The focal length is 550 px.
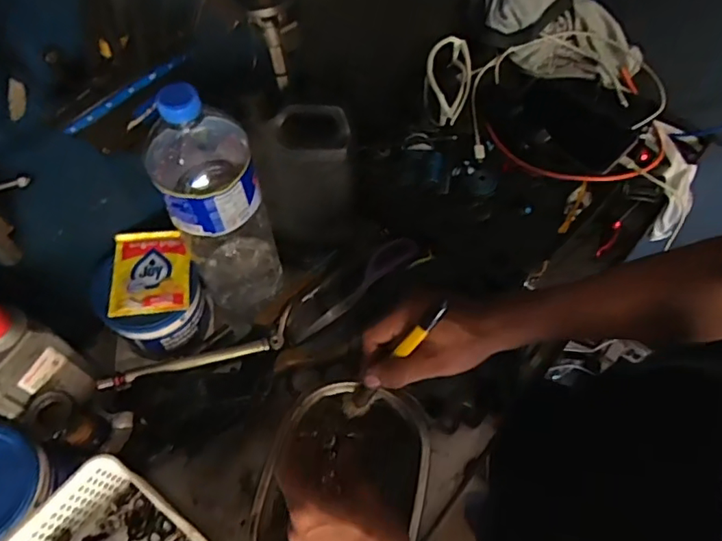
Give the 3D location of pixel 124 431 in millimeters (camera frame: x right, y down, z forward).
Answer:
(-251, 171, 583)

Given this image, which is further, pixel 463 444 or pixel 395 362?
pixel 463 444

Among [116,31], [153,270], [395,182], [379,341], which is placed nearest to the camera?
[116,31]

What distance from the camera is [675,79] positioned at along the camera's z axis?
739 millimetres

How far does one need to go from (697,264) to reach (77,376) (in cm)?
58.0

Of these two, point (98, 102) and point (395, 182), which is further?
point (395, 182)

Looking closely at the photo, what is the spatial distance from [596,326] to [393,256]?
0.264 m

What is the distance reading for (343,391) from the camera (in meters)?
0.592

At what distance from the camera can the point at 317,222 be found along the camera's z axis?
651mm

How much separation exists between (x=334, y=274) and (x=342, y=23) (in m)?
0.302

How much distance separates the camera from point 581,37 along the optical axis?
0.736 metres

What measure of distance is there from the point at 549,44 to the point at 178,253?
1.809 ft

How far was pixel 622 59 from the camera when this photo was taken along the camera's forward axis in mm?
729

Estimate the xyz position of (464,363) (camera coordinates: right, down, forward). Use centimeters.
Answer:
(9.0, 8.1, 48.0)

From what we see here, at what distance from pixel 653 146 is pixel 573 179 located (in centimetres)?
16.7

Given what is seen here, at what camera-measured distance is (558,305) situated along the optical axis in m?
0.467

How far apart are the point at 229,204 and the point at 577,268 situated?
0.434 metres

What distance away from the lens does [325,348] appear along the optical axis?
62.0cm

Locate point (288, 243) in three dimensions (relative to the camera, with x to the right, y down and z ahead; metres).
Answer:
(-0.090, -0.034, 0.687)

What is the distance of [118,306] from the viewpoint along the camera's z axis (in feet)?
1.814

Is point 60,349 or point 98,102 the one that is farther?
point 60,349

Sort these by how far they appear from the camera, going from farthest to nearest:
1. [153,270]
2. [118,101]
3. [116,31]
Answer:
[153,270] > [118,101] > [116,31]

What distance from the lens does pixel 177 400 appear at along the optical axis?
574 mm
